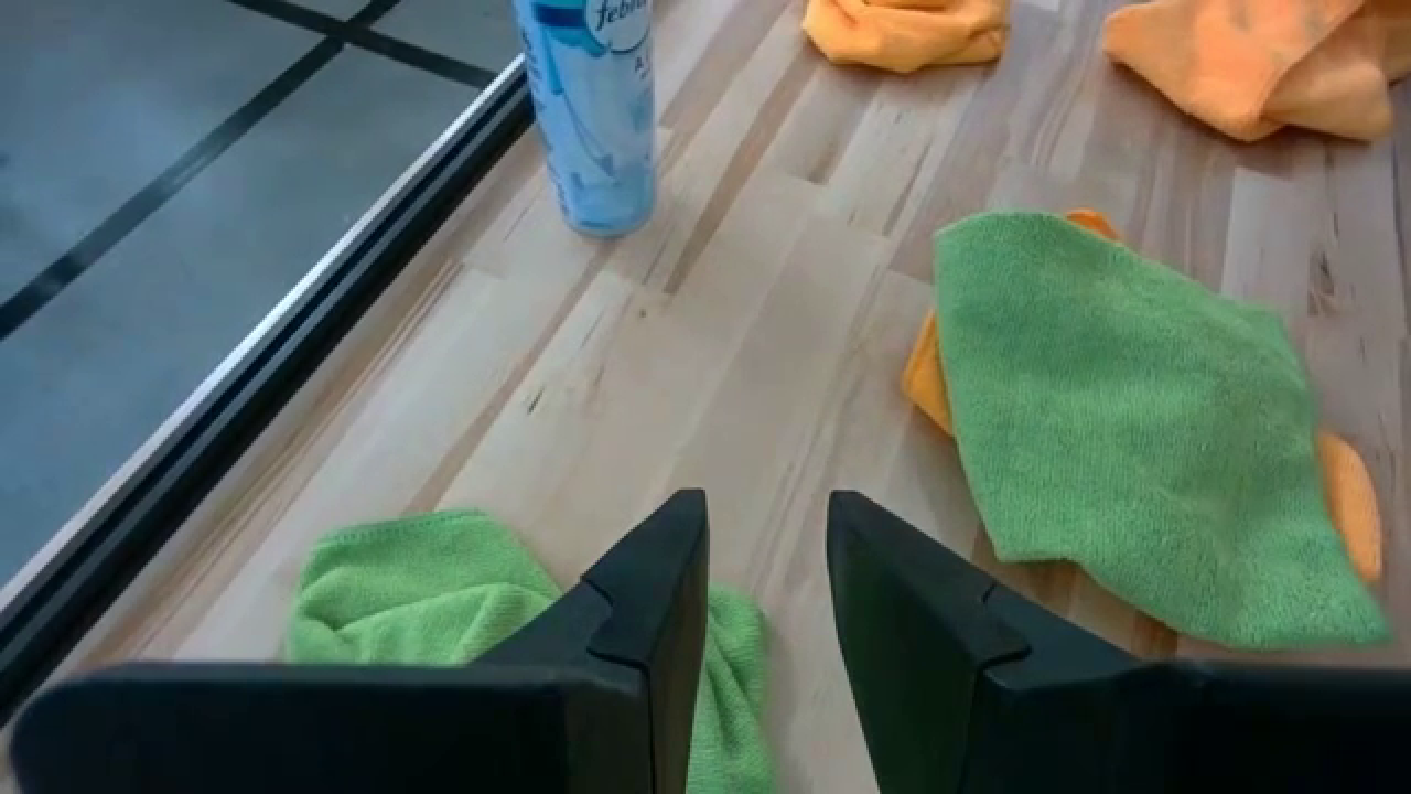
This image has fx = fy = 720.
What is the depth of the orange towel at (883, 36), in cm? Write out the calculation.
Physical size ≈ 13.1 cm
Opposite edges: (810, 36), (1004, 36)
Size in pixels = 1004 - 810 = 194 px
Distance = focal length × physical size / size in pixels = 720 × 13.1 / 194 = 48.6 cm
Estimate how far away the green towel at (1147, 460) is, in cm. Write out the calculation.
Physical size ≈ 17.4 cm
Opposite edges: (1071, 223), (1203, 635)
Size in pixels = √((1203 - 1071)² + (635 - 223)²) = 433 px
Distance = focal length × physical size / size in pixels = 720 × 17.4 / 433 = 28.9 cm
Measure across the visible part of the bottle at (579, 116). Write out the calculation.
Physical size ≈ 5.6 cm
Opposite edges: (537, 119), (654, 113)
Size in pixels = √((654 - 537)² + (119 - 113)²) = 117 px
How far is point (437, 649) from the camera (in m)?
0.26
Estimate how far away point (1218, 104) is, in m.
0.43
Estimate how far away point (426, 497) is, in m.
0.32
